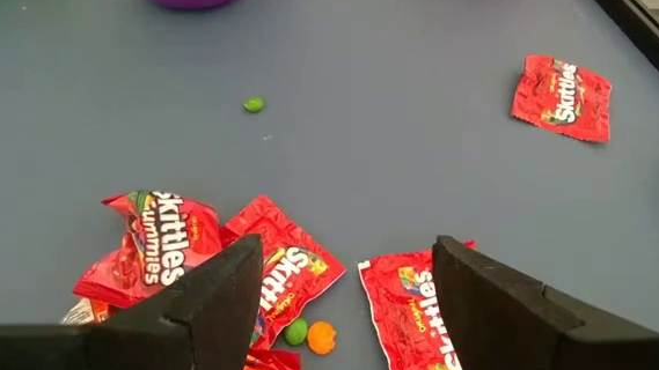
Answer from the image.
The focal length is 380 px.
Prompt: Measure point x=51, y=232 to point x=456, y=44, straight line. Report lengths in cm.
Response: ~36 cm

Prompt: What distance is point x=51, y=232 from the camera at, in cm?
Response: ~22 cm

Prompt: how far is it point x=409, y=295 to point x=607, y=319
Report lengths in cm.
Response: ~16 cm

